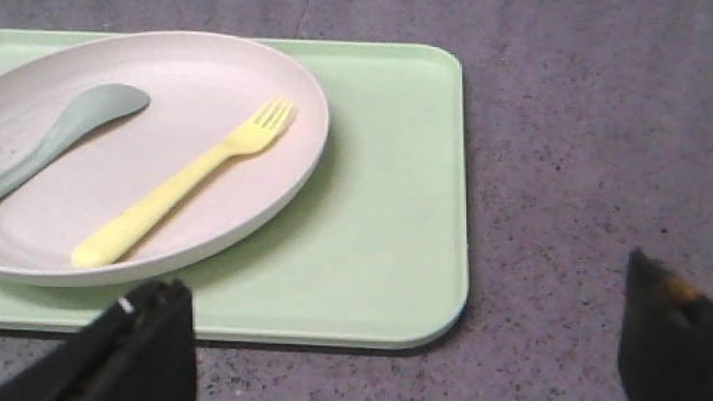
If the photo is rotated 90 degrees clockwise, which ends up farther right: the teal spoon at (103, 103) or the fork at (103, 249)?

the teal spoon

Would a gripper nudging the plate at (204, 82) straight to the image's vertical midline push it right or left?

right

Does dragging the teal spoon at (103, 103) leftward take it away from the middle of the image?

yes

